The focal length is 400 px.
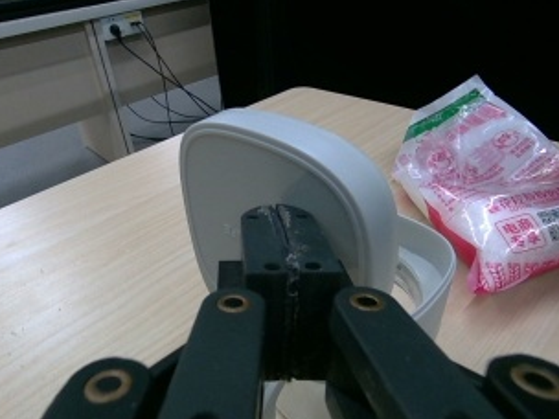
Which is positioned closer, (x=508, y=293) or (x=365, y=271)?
(x=365, y=271)

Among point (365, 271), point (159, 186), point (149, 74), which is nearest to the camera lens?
point (365, 271)

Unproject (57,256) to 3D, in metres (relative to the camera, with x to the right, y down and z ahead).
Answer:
(-0.200, 0.042, 0.341)

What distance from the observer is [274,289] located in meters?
0.079

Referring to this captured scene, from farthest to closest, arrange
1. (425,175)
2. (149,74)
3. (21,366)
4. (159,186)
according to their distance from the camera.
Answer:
(149,74), (159,186), (425,175), (21,366)

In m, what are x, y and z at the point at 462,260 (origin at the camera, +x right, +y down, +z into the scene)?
(0.139, 0.039, 0.319)

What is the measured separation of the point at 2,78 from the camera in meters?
1.237

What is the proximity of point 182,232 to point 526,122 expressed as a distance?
1.043 ft

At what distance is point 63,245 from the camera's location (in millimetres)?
354

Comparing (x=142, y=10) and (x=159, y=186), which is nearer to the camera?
(x=159, y=186)

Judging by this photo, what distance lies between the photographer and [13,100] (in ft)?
4.216

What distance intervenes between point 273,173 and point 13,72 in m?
1.522

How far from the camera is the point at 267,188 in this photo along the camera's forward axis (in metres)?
0.110

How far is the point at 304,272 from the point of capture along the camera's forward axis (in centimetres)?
7.9

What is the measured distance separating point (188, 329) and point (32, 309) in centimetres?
12.9

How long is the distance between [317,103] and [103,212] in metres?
0.360

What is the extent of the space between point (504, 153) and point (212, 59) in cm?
157.8

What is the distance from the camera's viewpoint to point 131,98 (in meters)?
1.577

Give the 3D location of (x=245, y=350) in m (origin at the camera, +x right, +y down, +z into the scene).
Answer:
(-0.005, 0.021, 0.059)

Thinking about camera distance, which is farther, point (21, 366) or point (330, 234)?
point (21, 366)

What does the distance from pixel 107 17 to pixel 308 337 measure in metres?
1.609

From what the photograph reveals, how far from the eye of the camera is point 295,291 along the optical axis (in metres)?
0.079

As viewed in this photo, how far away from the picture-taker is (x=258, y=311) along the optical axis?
6.8cm
